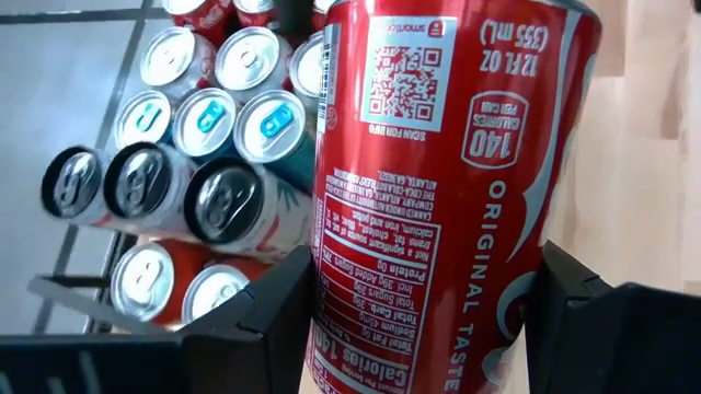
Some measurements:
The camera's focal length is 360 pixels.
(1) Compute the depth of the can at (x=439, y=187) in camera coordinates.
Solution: About 0.068 metres
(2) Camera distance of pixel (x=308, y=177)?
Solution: About 0.248 metres
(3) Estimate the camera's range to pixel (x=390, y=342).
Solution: About 0.075 metres
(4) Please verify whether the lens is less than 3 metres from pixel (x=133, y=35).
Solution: Yes
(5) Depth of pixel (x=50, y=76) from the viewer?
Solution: About 2.028 metres
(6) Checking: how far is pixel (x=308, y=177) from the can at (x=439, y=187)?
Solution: About 0.187 metres
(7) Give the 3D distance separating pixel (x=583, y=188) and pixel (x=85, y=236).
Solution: About 1.963 metres
